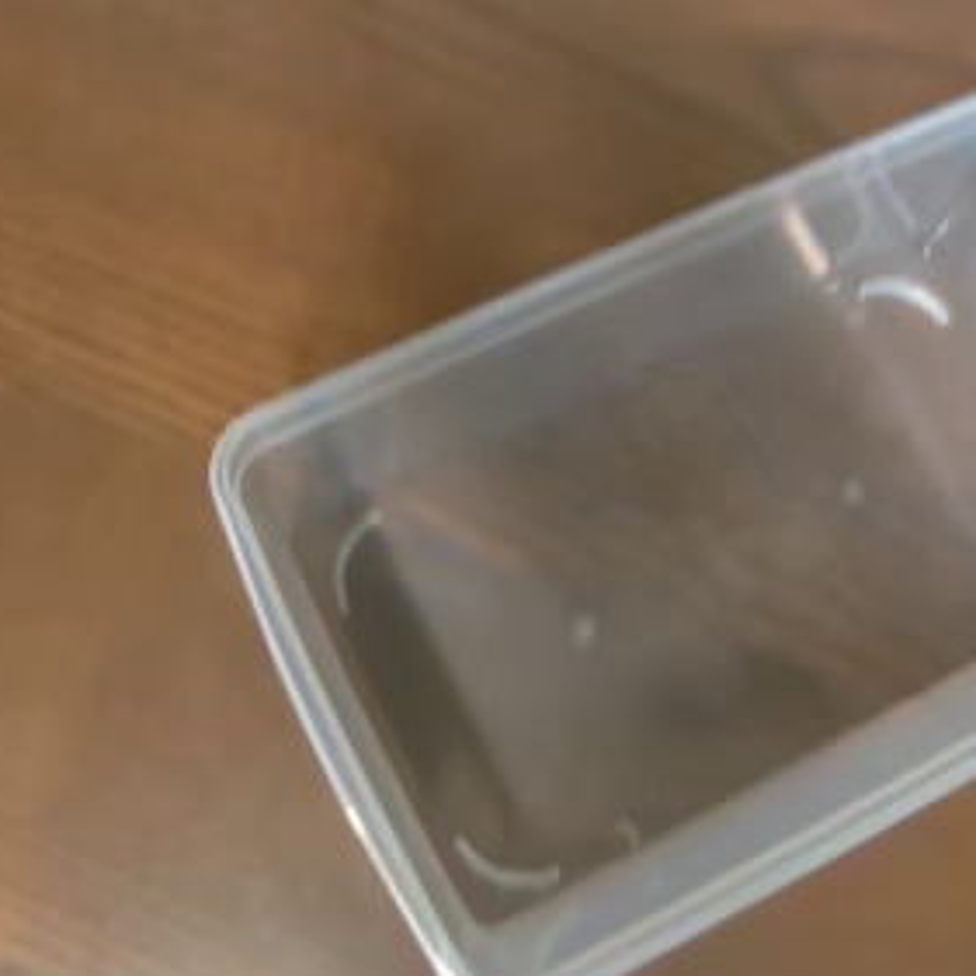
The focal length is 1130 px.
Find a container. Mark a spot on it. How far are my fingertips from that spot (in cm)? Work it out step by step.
Where the fingertips would meet: at (499, 940), depth ~ 9.5 cm
Container: at (738, 533), depth ~ 43.4 cm
Forward = object depth - fingertip depth = 43.4 - 9.5 = 33.9 cm
Right of the fingertips ~ 8.8 cm
Down from the fingertips ~ -3.7 cm
Distance = sqrt(forward**2 + right**2 + down**2) = sqrt(33.9**2 + 8.8**2 + (-3.7)**2) = 35.2 cm
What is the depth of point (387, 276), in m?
0.446
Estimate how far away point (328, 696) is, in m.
0.312
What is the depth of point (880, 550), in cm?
43.8
